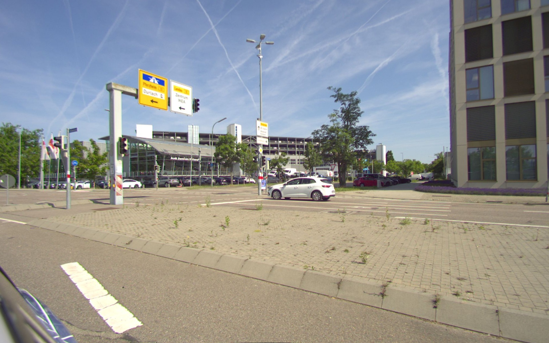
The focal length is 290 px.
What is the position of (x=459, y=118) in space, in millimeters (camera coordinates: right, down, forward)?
(17301, -4656, 26027)

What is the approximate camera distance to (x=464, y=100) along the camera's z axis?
25.8 meters

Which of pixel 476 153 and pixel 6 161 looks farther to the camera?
pixel 6 161

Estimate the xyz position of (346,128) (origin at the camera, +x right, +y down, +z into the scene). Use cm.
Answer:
(887, -476, 3322)

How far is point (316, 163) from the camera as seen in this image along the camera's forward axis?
2419 inches

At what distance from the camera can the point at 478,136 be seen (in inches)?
1000

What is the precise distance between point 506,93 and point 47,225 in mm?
32214

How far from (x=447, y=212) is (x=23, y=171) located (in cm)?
6387

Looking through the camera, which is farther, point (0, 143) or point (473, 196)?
point (0, 143)

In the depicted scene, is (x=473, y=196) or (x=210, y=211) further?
(x=473, y=196)

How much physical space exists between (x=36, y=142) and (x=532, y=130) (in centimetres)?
7727

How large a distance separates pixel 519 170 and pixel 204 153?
2430 inches

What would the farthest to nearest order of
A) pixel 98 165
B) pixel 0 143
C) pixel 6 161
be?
pixel 0 143, pixel 6 161, pixel 98 165

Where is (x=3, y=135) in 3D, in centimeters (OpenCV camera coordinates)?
(-5218, -677, 5584)

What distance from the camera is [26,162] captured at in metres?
50.1

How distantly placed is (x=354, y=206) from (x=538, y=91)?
72.2 ft

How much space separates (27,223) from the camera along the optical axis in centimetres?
866

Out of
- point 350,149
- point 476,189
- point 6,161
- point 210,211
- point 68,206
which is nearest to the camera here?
point 210,211

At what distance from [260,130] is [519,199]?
60.6 ft

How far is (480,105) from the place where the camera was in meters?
25.3

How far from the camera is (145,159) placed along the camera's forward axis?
62.0 metres

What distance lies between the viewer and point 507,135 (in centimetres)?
2442

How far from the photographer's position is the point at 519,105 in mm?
23994
